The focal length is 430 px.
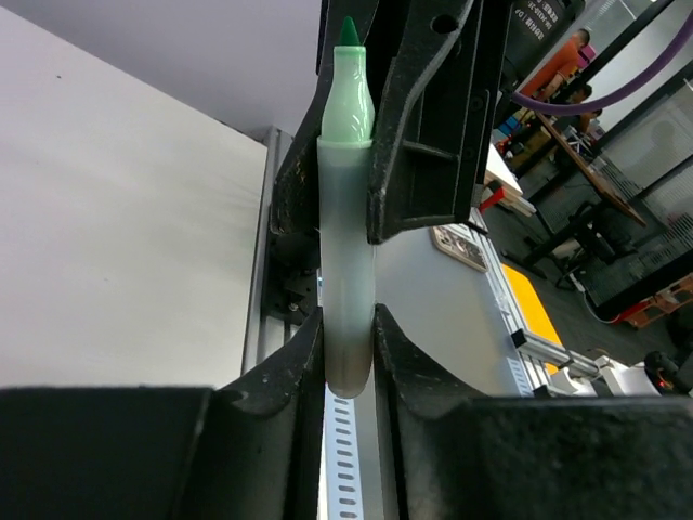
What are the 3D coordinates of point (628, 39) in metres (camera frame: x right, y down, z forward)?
(2.755, -2.218, 4.195)

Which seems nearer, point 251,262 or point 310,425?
point 310,425

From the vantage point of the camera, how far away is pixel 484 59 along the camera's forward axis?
160 millimetres

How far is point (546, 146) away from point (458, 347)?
159.38 inches

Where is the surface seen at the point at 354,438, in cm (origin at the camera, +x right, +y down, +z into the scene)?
(0.2, 18.2, 43.7)

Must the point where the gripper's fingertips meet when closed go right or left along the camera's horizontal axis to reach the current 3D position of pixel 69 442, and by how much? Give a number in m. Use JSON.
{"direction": "left", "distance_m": 0.020}

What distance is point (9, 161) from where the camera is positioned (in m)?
0.40

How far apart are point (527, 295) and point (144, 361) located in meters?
1.87

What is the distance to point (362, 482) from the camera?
0.41 m

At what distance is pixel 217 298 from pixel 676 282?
444.1cm

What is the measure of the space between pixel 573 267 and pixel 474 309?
3.71m

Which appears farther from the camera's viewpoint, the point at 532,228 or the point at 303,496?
the point at 532,228

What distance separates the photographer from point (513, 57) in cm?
21.4

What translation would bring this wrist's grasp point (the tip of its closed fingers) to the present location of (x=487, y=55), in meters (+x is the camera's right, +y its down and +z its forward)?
(0.053, -0.097, 0.011)

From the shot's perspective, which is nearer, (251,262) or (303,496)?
(303,496)

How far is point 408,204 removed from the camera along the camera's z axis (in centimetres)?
14.8

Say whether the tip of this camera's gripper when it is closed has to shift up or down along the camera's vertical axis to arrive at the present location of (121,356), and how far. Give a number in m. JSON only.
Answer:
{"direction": "down", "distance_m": 0.061}

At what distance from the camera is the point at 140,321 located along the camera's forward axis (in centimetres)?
38.0

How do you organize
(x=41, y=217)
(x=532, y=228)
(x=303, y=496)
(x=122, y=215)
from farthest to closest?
(x=532, y=228), (x=122, y=215), (x=41, y=217), (x=303, y=496)

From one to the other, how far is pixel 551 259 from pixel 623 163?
3.980 feet

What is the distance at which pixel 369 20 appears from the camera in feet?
0.45

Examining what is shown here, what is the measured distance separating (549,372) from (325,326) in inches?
31.51

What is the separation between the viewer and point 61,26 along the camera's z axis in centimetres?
59.9

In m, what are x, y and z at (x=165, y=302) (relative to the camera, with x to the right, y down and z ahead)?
(-0.180, 0.039, 0.407)

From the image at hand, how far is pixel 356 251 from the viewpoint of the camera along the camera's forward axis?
0.11 meters

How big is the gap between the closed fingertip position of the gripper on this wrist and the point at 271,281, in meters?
0.36

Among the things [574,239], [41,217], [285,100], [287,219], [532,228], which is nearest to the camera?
[287,219]
